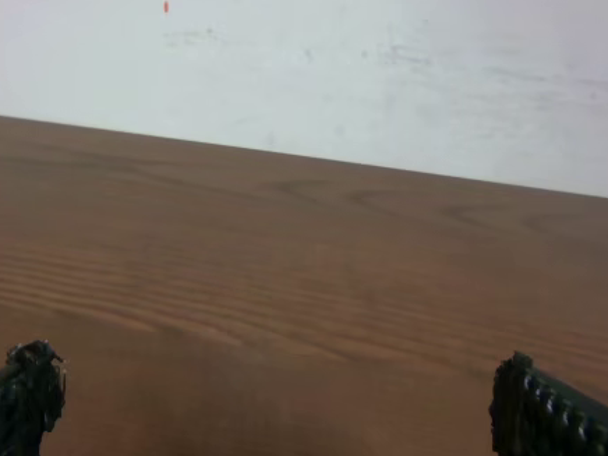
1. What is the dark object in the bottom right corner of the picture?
It is a black, ridged gripper finger.
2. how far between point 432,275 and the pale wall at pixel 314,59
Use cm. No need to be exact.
About 30 centimeters.
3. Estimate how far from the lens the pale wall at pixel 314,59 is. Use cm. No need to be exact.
About 55 centimeters.
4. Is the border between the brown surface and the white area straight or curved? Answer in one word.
Straight
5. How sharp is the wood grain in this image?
Slightly blurry and soft
